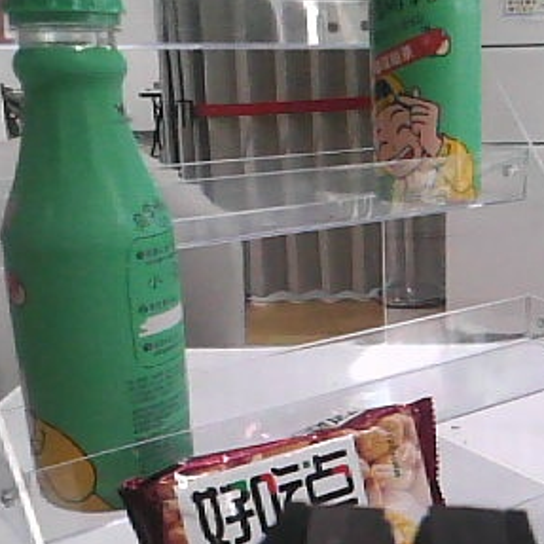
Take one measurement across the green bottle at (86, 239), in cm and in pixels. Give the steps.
Actual span ≈ 6.2 cm
Endpoints: (4, 249), (170, 230)
Apparent span = √((170 - 4)² + (249 - 230)²) = 167 px
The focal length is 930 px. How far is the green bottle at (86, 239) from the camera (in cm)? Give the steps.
Depth = focal length × actual span / apparent span = 930 × 6.2 / 167 = 34.5 cm
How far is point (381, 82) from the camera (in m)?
0.537
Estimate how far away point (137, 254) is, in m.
0.358
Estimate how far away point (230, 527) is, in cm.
35.7
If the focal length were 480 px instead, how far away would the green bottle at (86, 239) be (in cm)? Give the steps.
Depth = focal length × actual span / apparent span = 480 × 6.2 / 167 = 17.8 cm
